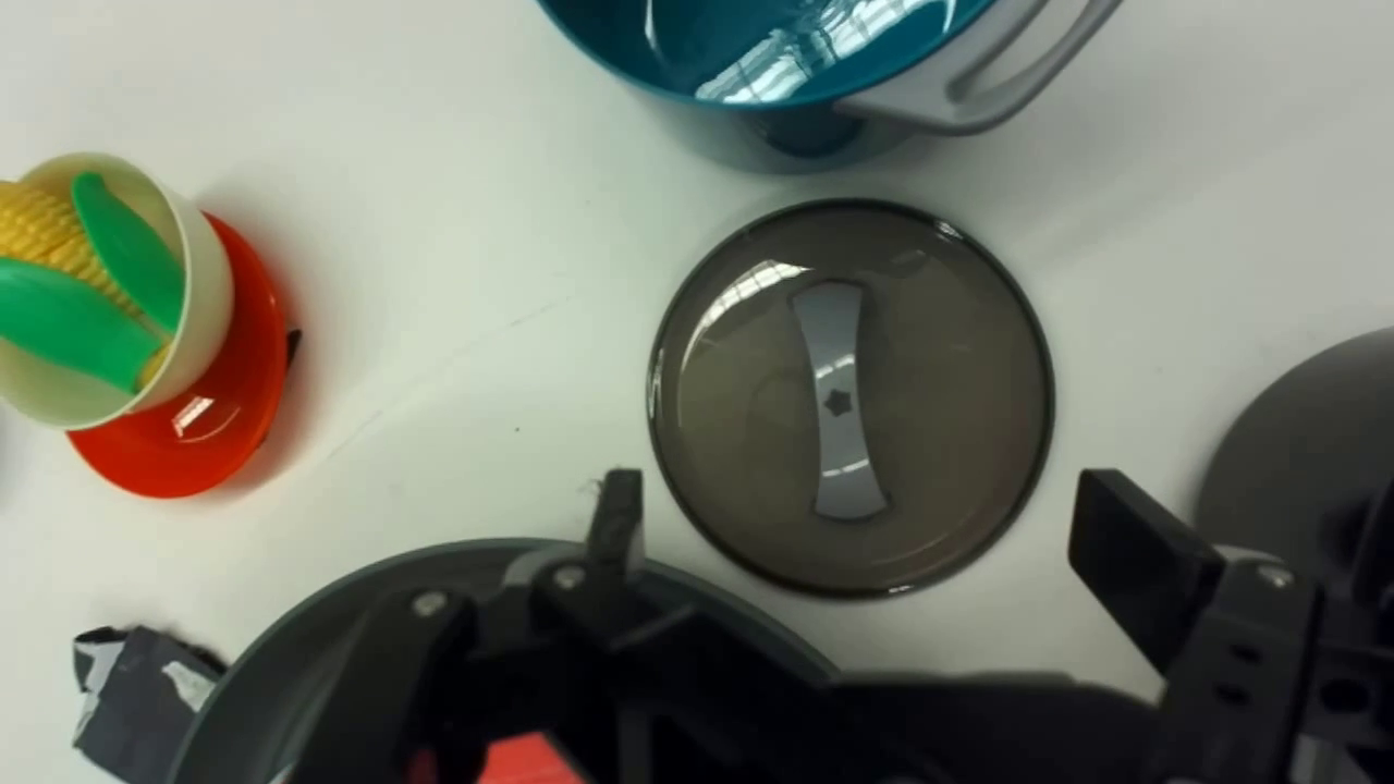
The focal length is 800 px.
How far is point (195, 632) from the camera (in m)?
0.268
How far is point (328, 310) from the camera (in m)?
0.259
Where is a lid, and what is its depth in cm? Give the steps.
Pixel: (850, 382)
Endpoints: (650, 397), (1052, 397)
Size in pixels = 1052 - 650 = 402 px
Real size: about 11.1 cm
Distance = focal length * real size / size in pixels = 800 * 11.1 / 402 = 22.1 cm
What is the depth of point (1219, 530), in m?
0.204
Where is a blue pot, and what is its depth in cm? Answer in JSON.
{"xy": [777, 74], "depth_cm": 22.8}
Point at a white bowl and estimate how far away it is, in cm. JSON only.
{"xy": [70, 401], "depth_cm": 22.7}
